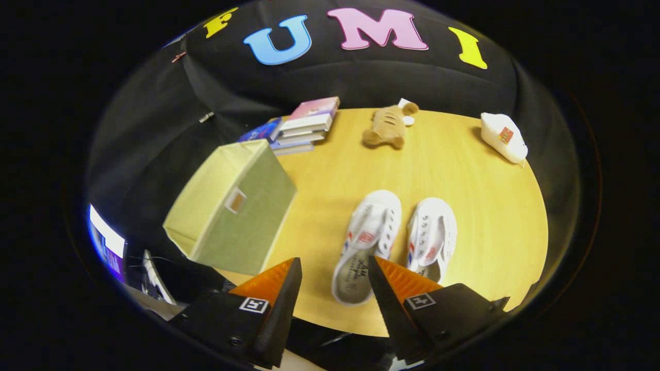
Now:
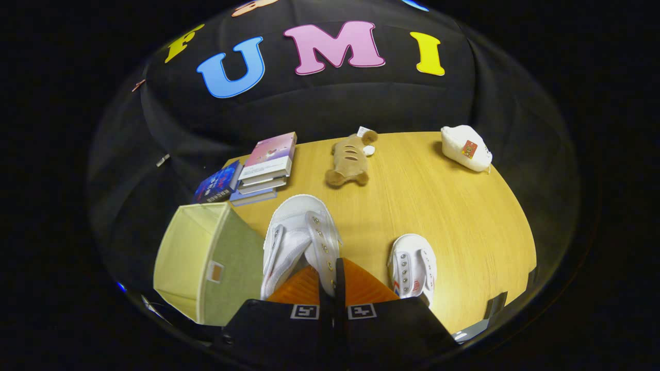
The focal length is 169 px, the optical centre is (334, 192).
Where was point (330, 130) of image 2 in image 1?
[372, 100]
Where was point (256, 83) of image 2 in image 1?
[303, 53]
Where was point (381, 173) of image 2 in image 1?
[417, 142]
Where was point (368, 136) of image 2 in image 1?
[409, 107]
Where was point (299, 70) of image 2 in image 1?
[344, 45]
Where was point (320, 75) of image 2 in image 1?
[365, 51]
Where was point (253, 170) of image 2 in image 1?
[295, 123]
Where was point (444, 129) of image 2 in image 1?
[484, 114]
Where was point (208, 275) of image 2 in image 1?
[227, 202]
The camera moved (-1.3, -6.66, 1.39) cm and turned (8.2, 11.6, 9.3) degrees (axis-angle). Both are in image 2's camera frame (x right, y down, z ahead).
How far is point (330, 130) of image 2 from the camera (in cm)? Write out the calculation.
Same point in image 1: (372, 100)
Lens distortion: too large to triangulate
Estimated depth ≈ 69.6 cm
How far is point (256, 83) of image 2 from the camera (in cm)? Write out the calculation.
Same point in image 1: (303, 53)
Lens distortion: too large to triangulate
Estimated depth ≈ 49.1 cm
